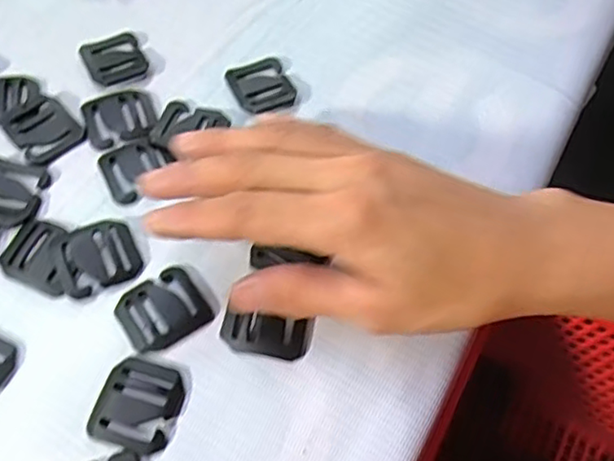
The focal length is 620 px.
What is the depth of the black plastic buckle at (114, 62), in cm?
32.9
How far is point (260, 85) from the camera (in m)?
0.32
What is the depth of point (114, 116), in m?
0.31
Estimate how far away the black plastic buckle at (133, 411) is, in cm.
24.8
